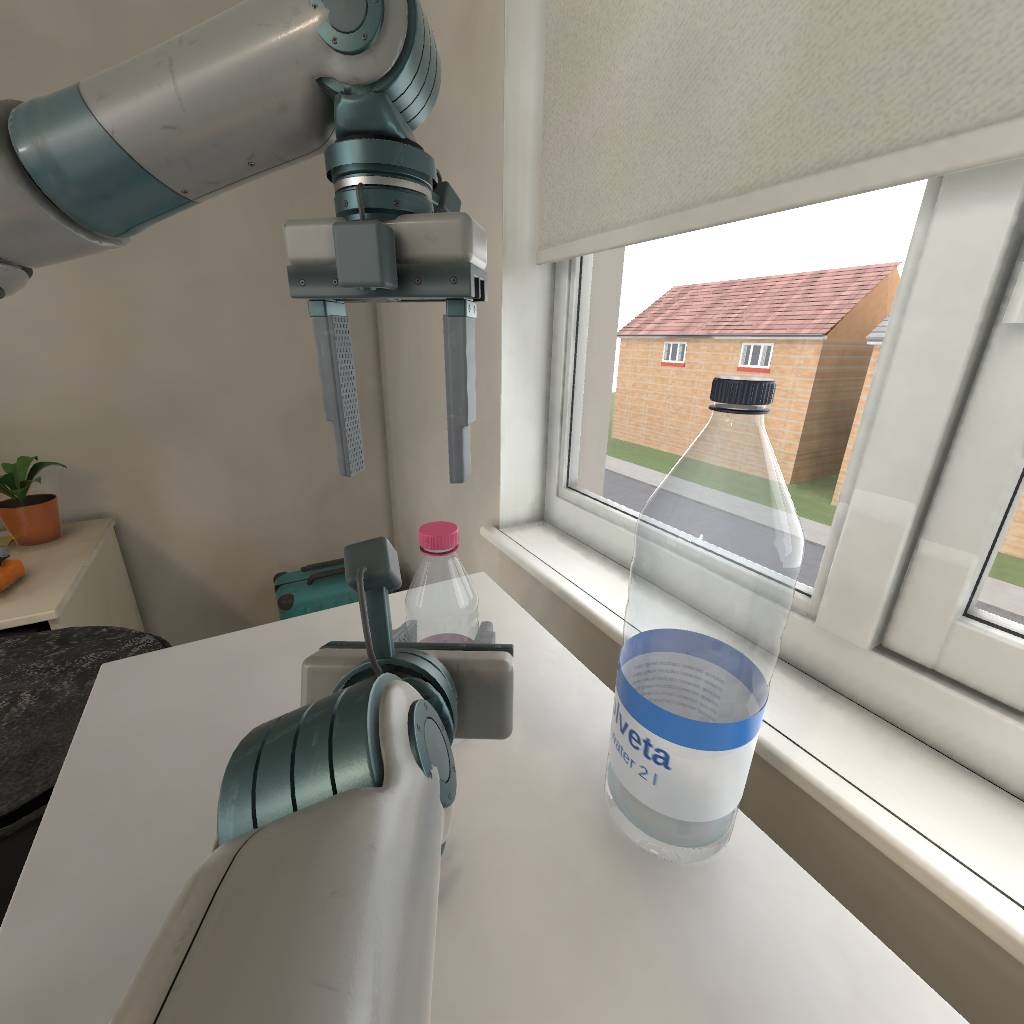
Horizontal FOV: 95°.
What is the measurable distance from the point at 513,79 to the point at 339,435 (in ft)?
2.63

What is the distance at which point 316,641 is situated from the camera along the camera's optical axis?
1.882 feet

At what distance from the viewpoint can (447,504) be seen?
1.32m

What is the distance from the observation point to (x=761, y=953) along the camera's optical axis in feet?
0.94

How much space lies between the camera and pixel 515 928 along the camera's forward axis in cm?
29.8

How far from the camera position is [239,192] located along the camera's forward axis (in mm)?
1352

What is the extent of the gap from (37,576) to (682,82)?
1.55m

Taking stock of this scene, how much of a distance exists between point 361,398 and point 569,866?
163.3 centimetres

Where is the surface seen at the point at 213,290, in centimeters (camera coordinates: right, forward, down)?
(-89.7, 139.1, -66.6)

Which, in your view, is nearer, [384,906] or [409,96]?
[384,906]

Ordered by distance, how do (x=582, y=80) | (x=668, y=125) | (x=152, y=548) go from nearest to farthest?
1. (x=668, y=125)
2. (x=582, y=80)
3. (x=152, y=548)

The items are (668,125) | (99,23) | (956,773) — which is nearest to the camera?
(956,773)

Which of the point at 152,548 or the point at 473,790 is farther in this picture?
the point at 152,548

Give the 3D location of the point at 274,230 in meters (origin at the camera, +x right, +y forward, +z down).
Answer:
(-0.728, 1.419, -0.863)

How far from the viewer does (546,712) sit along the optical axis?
1.546ft

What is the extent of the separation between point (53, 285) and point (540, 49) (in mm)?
1348

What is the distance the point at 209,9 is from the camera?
120.9 centimetres

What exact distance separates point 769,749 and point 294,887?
53.4 centimetres

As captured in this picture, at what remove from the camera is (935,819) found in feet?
1.39

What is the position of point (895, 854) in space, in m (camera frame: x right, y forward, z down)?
(0.335, 0.405, 0.299)

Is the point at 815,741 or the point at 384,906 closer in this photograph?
the point at 384,906

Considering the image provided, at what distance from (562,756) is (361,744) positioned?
31.6cm

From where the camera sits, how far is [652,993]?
269 millimetres
